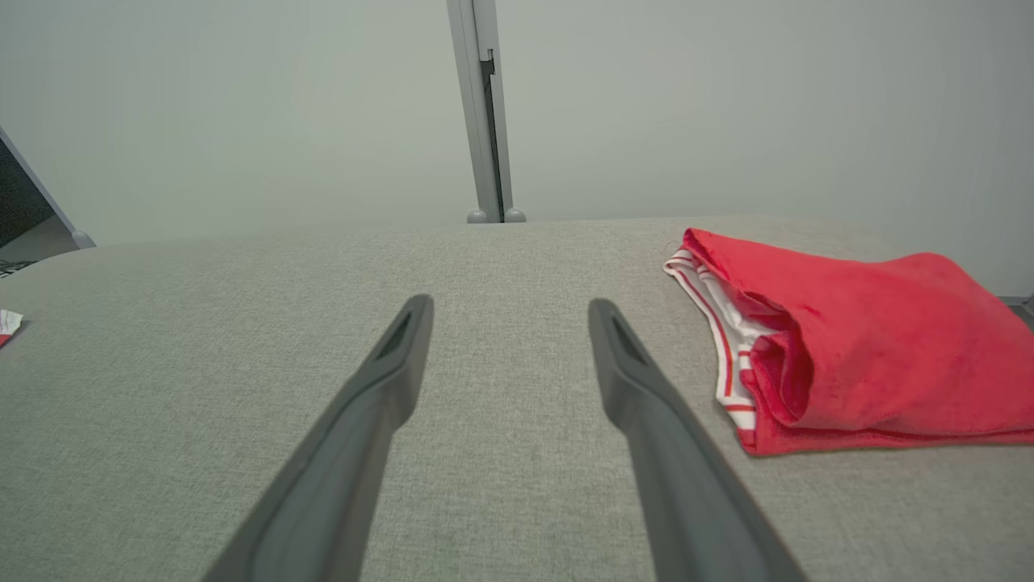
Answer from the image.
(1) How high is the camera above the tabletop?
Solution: It's 194 millimeters up.
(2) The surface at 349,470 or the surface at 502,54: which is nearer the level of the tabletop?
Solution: It's the surface at 502,54.
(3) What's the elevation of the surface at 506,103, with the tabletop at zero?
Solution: It's 42 millimeters up.
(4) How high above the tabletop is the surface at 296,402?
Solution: It's 0 millimeters up.
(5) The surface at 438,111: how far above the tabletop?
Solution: Its height is 36 millimeters.
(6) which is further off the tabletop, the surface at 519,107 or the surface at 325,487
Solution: The surface at 325,487 is higher.
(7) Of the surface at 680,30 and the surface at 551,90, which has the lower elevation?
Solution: The surface at 551,90 is lower.
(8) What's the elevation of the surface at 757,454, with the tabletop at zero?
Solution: Its height is 0 millimeters.
